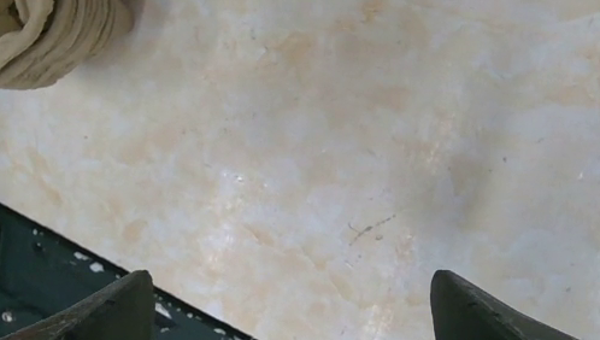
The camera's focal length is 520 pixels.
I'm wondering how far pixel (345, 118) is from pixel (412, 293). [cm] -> 10.4 cm
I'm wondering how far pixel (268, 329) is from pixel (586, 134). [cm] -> 21.0 cm
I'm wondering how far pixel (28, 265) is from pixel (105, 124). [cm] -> 13.6 cm
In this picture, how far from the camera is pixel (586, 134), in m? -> 0.247 m
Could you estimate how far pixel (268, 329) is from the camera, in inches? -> 12.7 in
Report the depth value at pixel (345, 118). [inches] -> 11.6 in
